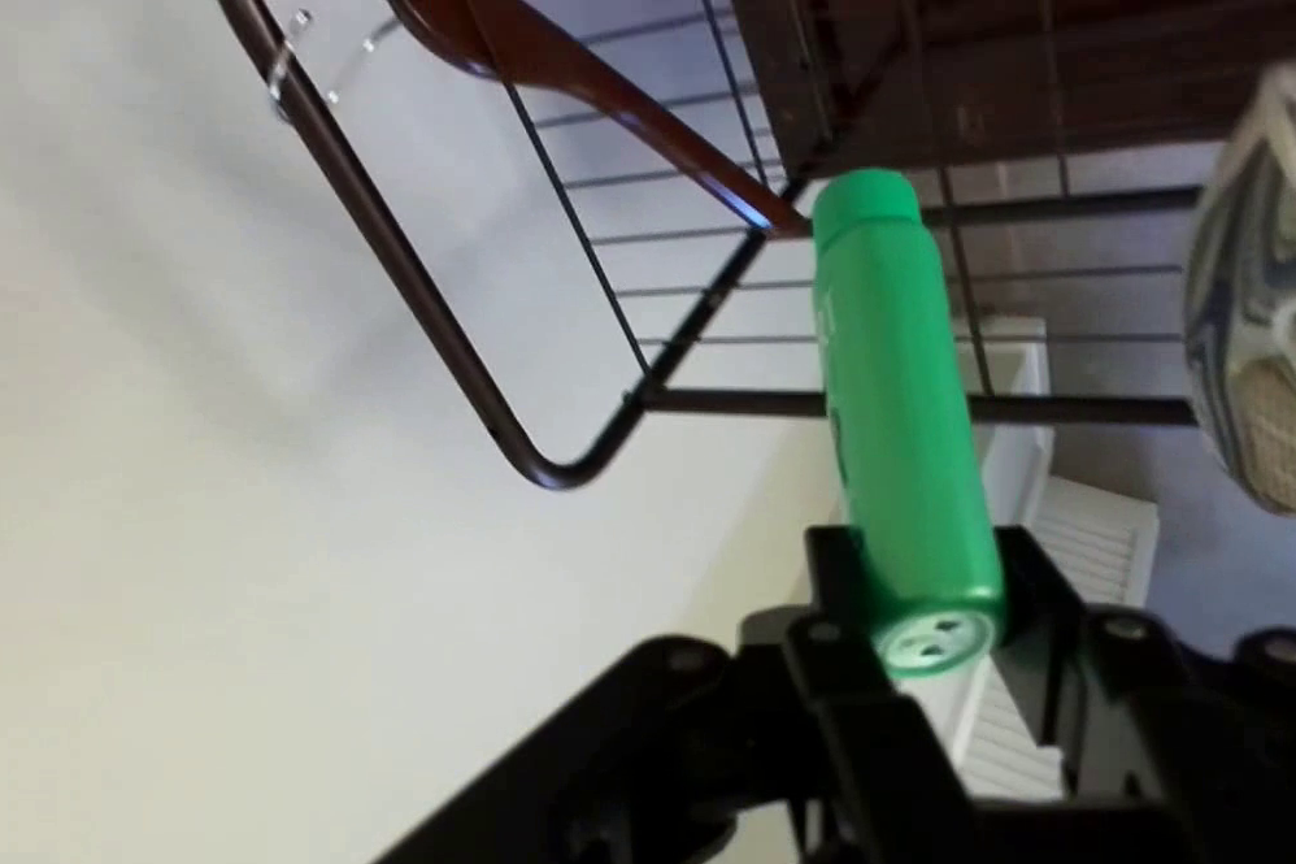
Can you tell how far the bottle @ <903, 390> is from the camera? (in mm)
About 160 millimeters.
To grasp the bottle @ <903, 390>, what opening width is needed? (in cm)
About 2.3 centimeters.
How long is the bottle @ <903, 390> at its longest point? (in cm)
About 9.6 centimeters.
